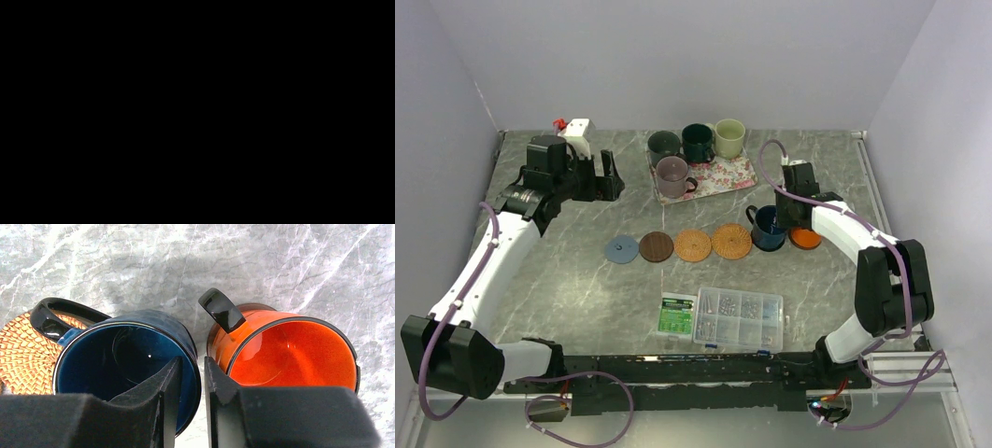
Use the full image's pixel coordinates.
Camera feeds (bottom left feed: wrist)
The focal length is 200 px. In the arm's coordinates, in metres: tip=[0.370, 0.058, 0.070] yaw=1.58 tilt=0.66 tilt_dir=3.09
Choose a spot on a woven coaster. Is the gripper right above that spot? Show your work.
Woven coaster: pixel (23, 350)
Where the gripper would land: (193, 360)
Offset right in the picture ≈ -0.165 m
Offset up in the picture ≈ -0.006 m, ignoring height (the point only appears above the landing spot because of the viewpoint)
Picture right, in the arm's axes = (cos(yaw), sin(yaw)) = (cos(1.58), sin(1.58)) = (-0.009, 1.000)
Picture up, in the arm's axes = (-sin(yaw), cos(yaw)) = (-1.000, -0.009)
Move = offset right * picture right + offset up * picture up = -0.165 * (-0.009, 1.000) + (-0.006) * (-1.000, -0.009) = (0.007, -0.165) m
Goal = tip + move = (0.370, 0.058) + (0.007, -0.165) = (0.377, -0.107) m
Distance to move = sqrt(0.007^2 + (-0.165)^2) = 0.165 m
Lined up (within 0.02 m)? 0.165 >= 0.02, so no
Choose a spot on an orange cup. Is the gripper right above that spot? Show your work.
Orange cup: pixel (293, 350)
Where the gripper would land: (193, 360)
Offset right in the picture ≈ 0.094 m
Offset up in the picture ≈ -0.005 m, ignoring height (the point only appears above the landing spot because of the viewpoint)
Picture right, in the arm's axes = (cos(yaw), sin(yaw)) = (cos(1.58), sin(1.58)) = (-0.009, 1.000)
Picture up, in the arm's axes = (-sin(yaw), cos(yaw)) = (-1.000, -0.009)
Move = offset right * picture right + offset up * picture up = 0.094 * (-0.009, 1.000) + (-0.005) * (-1.000, -0.009) = (0.004, 0.094) m
Goal = tip + move = (0.370, 0.058) + (0.004, 0.094) = (0.374, 0.152) m
Distance to move = sqrt(0.004^2 + 0.094^2) = 0.094 m
Lined up (within 0.02 m)? 0.094 >= 0.02, so no
